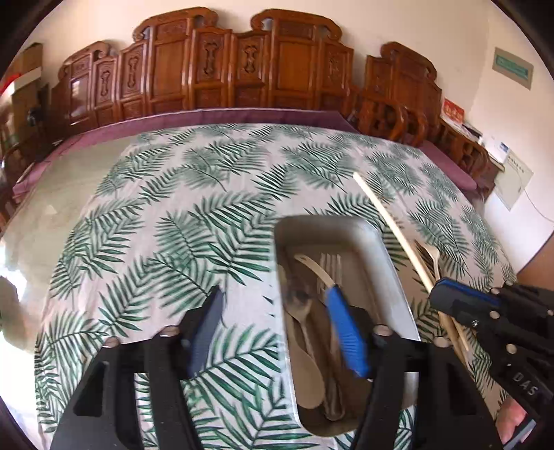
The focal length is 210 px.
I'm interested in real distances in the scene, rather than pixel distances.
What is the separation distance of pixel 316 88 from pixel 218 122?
0.617 meters

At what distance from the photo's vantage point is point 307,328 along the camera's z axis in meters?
0.199

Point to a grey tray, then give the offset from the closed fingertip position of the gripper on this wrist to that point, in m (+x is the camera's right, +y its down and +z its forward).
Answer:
(388, 265), offset (0.118, -0.004, 0.070)

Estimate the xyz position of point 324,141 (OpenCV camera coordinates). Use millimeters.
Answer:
(125, -245, 506)

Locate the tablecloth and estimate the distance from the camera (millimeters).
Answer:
[173, 225], 271 millimeters

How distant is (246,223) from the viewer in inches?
11.29

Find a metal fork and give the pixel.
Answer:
[332, 263]

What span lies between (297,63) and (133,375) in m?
1.326

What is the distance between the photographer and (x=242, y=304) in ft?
0.694

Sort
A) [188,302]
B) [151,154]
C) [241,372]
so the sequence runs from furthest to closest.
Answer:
[151,154] → [188,302] → [241,372]

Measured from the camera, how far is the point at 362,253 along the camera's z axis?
253 mm

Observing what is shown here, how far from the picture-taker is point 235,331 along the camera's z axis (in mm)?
191

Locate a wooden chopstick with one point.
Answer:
(391, 222)

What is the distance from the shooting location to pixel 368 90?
3.322ft

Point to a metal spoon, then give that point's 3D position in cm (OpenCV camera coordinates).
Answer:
(300,305), at (2.4, 7.2, 21.3)

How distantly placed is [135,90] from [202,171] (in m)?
1.106

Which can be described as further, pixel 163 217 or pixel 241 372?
pixel 163 217

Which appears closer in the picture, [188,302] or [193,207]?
[188,302]

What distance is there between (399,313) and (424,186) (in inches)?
16.49

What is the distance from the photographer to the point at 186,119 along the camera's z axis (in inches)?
33.25

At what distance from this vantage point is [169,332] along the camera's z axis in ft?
0.249

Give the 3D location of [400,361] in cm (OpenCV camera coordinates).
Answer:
(4.5, 4.6, 5.8)
